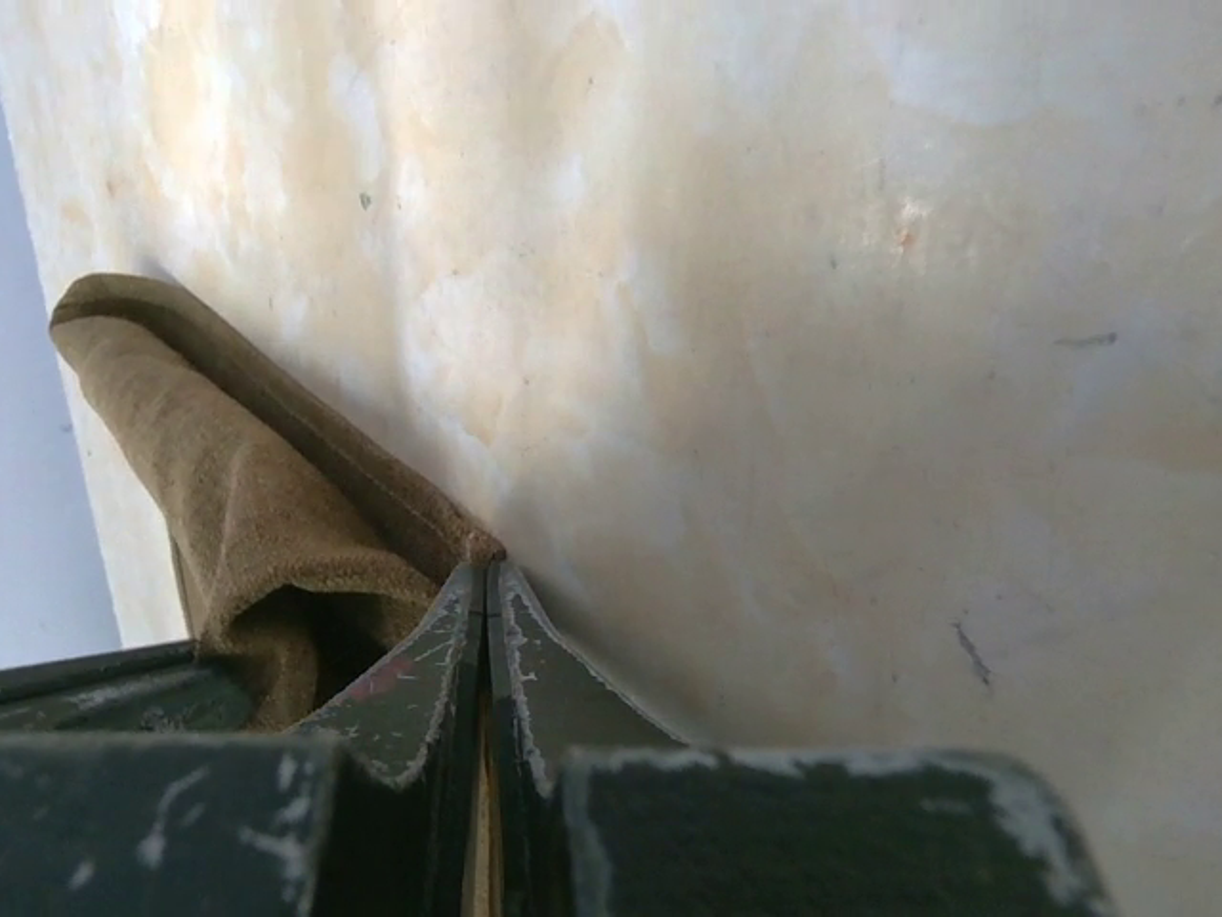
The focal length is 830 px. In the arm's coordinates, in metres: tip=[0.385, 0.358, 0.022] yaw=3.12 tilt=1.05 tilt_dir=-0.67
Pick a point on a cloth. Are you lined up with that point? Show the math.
Cloth: pixel (317, 533)
Going straight down, the gripper lands at: (490, 577)
Offset right in the image ~ -0.023 m
Offset up in the image ~ 0.007 m
Image right, in the arm's axes = (cos(yaw), sin(yaw)) = (cos(3.12), sin(3.12)) = (-1.000, 0.022)
Image up, in the arm's axes = (-sin(yaw), cos(yaw)) = (-0.022, -1.000)
Move = offset right * image right + offset up * image up = -0.023 * (-1.000, 0.022) + 0.007 * (-0.022, -1.000) = (0.023, -0.008) m
Target = tip + move = (0.385, 0.358) + (0.023, -0.008) = (0.408, 0.350) m
Distance to move = sqrt(0.023**2 + (-0.008)**2) = 0.024 m
Lined up (within 0.02 m)? 0.024 >= 0.02, so no
